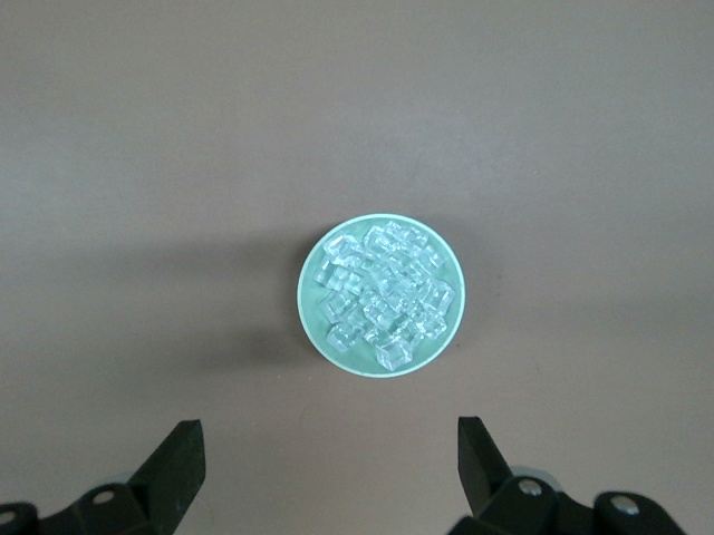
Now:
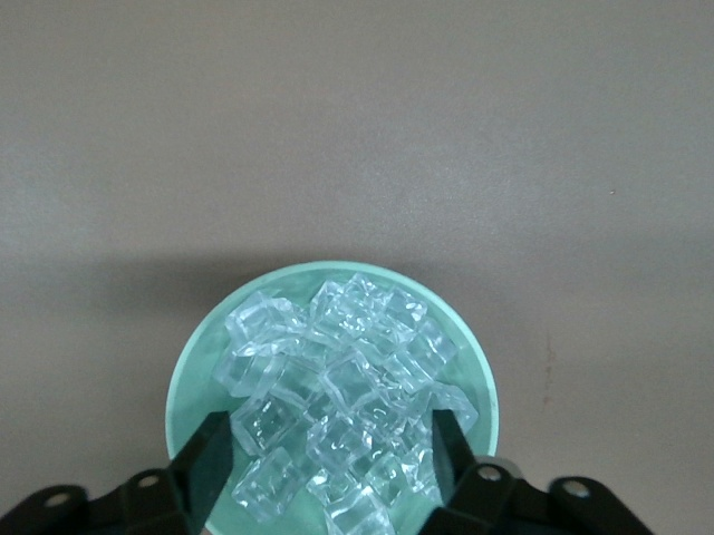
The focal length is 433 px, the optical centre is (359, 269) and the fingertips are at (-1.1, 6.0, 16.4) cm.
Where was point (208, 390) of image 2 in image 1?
[313, 286]
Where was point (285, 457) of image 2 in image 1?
[353, 321]
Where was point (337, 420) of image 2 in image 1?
[380, 301]
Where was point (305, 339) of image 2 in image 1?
[362, 257]
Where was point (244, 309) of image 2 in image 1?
[332, 241]
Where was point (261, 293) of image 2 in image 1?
[340, 232]
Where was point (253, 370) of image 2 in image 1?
[336, 275]
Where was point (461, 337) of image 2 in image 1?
[447, 254]
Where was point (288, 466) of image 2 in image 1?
[355, 326]
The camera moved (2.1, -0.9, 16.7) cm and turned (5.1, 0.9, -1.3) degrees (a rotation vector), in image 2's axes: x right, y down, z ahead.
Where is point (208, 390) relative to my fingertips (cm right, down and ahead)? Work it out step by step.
Same point in image 1: (313, 286)
Lens distortion: small
Without the rotation = (313, 286) rotated by (-5.1, -0.9, 1.3) degrees = (305, 324)
Shift in x = 305 - 208 = 97 px
Pixels from centre = 305 - 359 = -54 px
Depth = (focal length × move right - pixels from centre × move ahead) / shift = (433 × 2.1 - (-54) × 16.7) / 97 = (909.3 - (-901.8)) / 97 = 1811.1 / 97 = 18.7 cm
Right of the camera = (x - centre x) × depth / focal length = (208 - 359) × 18.7 / 433 = -6.5 cm
Down from the camera = (y - centre y) × depth / focal length = (390 - 269) × 18.7 / 433 = 5.2 cm
From the fingertips = (right, down, depth) - fingertips = (-6.5, 5.2, 18.7) - (-1.1, 6.0, 16.4) = (-5.4, -0.8, 2.3) cm
Between the fingers? no
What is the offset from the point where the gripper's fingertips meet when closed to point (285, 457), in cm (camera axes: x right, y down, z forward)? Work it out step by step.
Same point in image 1: (353, 321)
Lens distortion: small
Without the rotation = (353, 321) rotated by (-5.1, -0.9, 1.3) degrees = (344, 360)
Shift in y = 360 - 457 = -97 px
Pixels from centre = 360 - 269 = 91 px
Depth = (focal length × move down - pixels from centre × move ahead) / shift = (433 × (-0.9) - 91 × 16.7) / (-97) = (-389.7 - 1519.7) / (-97) = -1909.4 / (-97) = 19.7 cm
Right of the camera = (x - centre x) × depth / focal length = (285 - 359) × 19.7 / 433 = -3.4 cm
Down from the camera = (y - centre y) × depth / focal length = (457 - 269) × 19.7 / 433 = 8.6 cm
From the fingertips = (right, down, depth) - fingertips = (-3.4, 8.6, 19.7) - (-1.1, 6.0, 16.4) = (-2.3, 2.6, 3.3) cm
Between the fingers? no
